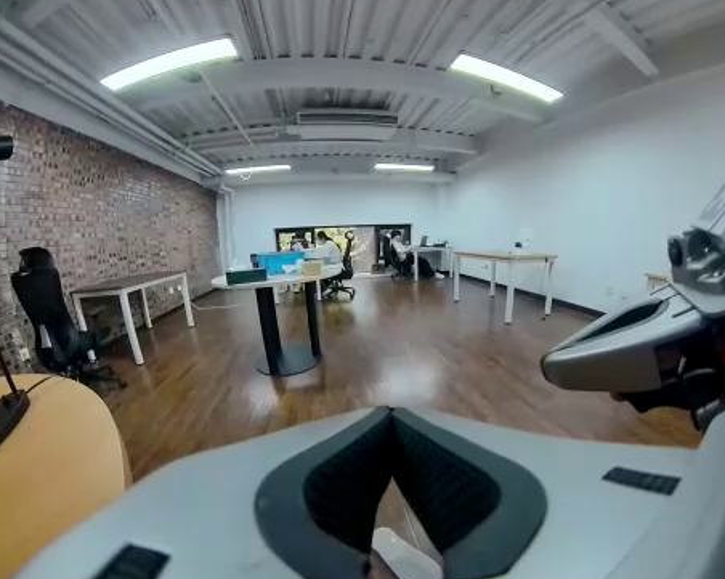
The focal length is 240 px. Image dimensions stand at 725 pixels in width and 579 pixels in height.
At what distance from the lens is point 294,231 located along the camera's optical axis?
5874 mm

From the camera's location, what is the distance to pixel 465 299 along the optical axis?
3637 millimetres

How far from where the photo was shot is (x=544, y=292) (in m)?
3.11

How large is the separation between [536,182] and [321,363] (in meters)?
3.79

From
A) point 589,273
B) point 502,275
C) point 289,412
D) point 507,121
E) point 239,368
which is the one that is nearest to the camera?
point 289,412

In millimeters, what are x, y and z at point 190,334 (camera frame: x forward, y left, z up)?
(2666, 2126, -559)

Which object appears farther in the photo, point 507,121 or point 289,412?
point 507,121

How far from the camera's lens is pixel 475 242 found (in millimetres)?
4684

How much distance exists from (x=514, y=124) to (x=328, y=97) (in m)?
2.93

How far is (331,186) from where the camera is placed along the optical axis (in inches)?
223.80

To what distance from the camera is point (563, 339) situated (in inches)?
74.50

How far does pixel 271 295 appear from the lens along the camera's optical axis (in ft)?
6.79

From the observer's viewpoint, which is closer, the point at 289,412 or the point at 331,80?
the point at 289,412

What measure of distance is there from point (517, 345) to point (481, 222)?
3.28 m

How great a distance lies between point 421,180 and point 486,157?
5.638 ft

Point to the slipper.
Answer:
[406,560]

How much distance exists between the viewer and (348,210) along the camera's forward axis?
5904 millimetres

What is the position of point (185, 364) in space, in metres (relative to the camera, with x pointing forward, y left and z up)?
(1.925, 1.618, -0.689)
